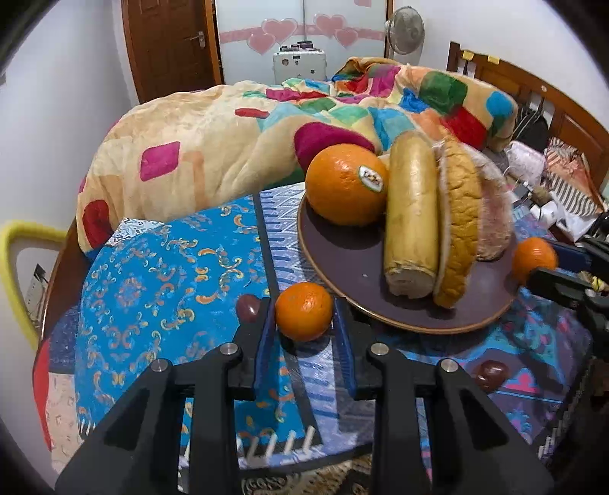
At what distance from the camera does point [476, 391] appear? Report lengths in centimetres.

4.7cm

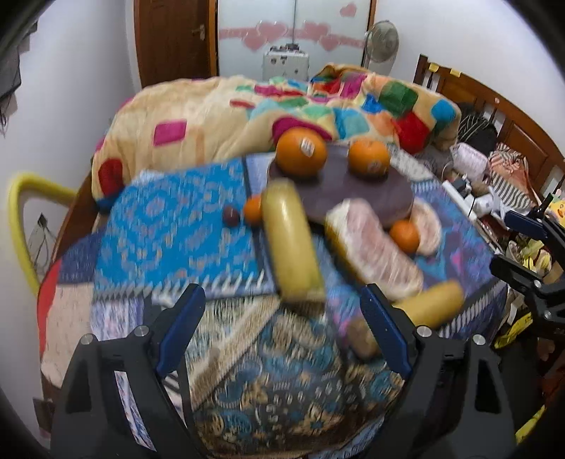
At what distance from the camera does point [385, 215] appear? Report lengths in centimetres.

22.9cm

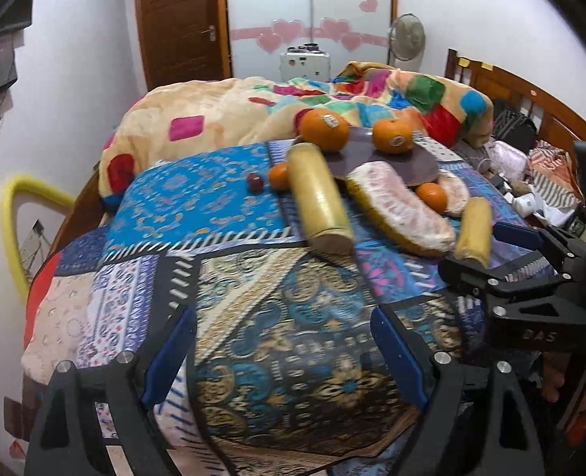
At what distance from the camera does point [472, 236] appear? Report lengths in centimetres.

15.4cm

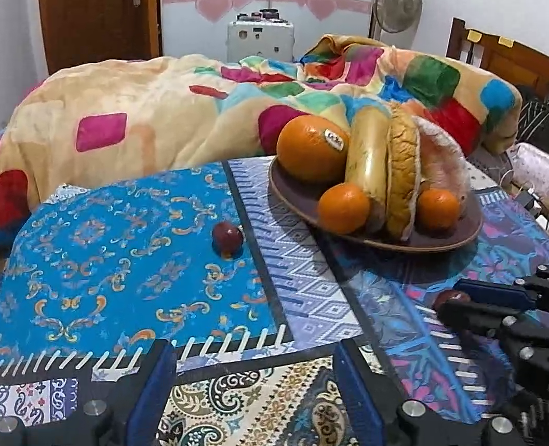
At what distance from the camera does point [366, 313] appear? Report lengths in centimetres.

17.8cm

